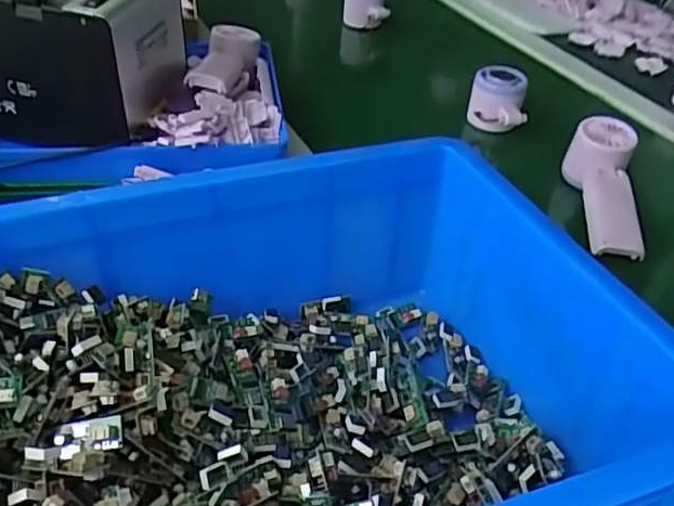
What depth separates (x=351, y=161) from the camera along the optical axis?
40.1cm

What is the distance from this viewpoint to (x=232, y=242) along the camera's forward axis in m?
0.405

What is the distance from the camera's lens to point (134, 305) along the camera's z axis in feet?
1.243

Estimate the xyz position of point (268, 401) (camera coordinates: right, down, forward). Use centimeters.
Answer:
(-3.6, 7.8, 33.6)

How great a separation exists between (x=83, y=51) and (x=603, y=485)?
47.3 centimetres

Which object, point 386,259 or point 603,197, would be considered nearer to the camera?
point 386,259

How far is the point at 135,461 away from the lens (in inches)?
11.45

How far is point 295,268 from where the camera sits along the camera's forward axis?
435mm

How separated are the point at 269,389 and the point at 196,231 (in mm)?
110

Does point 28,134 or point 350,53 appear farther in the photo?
point 350,53

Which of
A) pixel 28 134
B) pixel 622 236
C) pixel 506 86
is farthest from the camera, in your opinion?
pixel 506 86

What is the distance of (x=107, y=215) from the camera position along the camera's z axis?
365mm

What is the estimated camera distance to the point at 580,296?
441 millimetres

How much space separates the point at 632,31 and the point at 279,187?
0.772 m

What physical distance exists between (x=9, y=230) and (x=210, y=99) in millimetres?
283

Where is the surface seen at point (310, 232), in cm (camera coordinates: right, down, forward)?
(-1.8, -1.3, 42.3)

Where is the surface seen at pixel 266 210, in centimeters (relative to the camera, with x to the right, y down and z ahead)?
(-4.4, -2.6, 39.9)

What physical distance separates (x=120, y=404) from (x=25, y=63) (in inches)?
14.56

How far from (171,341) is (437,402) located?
15.4cm

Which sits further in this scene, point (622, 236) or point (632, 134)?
point (632, 134)

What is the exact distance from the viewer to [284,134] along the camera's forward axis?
60.6 cm

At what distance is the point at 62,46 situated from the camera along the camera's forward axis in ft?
1.680

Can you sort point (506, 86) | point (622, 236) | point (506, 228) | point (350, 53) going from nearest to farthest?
point (506, 228)
point (622, 236)
point (506, 86)
point (350, 53)
